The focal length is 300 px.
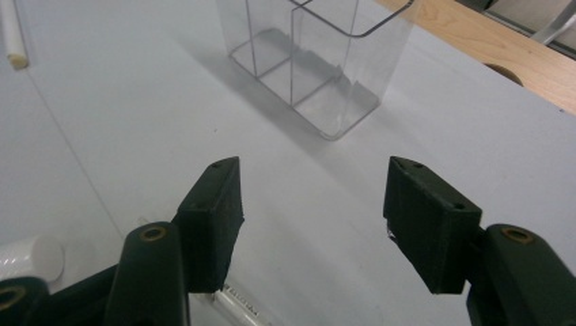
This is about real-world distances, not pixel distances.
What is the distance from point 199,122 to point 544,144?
249 millimetres

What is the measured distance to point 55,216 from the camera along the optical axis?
0.596 feet

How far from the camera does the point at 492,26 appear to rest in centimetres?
30.9

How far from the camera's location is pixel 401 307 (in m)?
0.156

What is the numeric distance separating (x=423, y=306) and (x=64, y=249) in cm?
20.5

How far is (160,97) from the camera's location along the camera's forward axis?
9.09 inches

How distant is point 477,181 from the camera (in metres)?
0.194

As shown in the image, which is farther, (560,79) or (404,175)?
(560,79)

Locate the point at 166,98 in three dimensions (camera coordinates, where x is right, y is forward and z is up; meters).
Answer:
(-0.095, 0.230, 0.050)

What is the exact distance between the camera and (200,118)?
22.0cm

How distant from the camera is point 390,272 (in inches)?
6.50

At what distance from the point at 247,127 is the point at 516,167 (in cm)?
18.8

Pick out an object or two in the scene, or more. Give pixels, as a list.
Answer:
- clear organizer (319, 61)

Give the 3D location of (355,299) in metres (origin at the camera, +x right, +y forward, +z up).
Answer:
(0.036, 0.158, -0.074)

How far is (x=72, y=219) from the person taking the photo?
180mm

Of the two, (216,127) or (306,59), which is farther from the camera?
(216,127)

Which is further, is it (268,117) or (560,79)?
(560,79)

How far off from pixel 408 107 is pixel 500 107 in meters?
0.072
